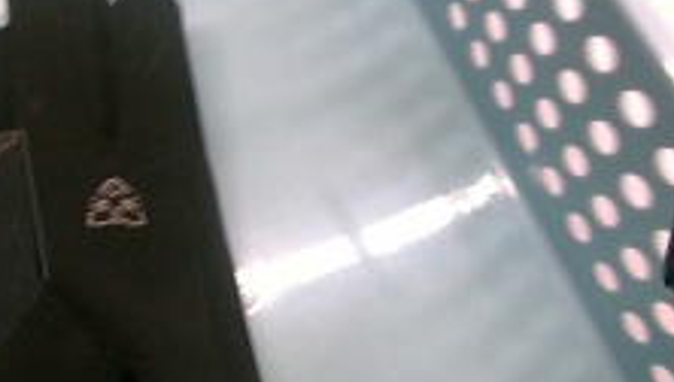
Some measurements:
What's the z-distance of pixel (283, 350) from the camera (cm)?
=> 18.7
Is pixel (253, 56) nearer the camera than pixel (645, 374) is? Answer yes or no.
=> no
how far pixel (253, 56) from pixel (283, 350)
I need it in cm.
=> 9.6
